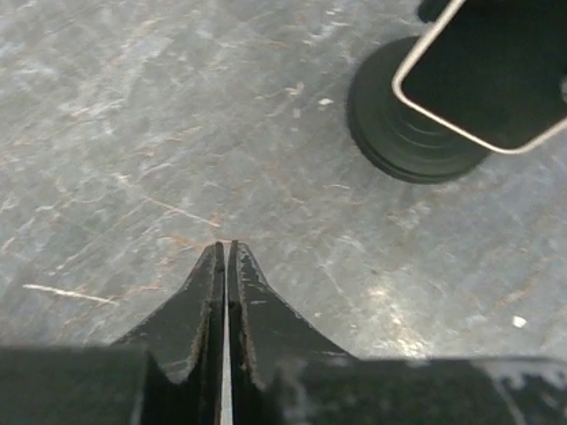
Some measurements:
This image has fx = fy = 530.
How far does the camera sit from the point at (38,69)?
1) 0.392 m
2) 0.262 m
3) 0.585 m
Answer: 1) 0.392 m
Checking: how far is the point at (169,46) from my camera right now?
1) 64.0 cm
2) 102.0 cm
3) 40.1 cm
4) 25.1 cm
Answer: 3) 40.1 cm
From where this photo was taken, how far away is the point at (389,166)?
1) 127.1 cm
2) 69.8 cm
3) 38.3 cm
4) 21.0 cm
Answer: 3) 38.3 cm
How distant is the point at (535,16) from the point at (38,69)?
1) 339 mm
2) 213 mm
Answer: 1) 339 mm
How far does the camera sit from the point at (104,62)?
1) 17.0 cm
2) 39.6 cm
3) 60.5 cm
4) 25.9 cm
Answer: 2) 39.6 cm
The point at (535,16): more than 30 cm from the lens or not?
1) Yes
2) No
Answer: 2) No
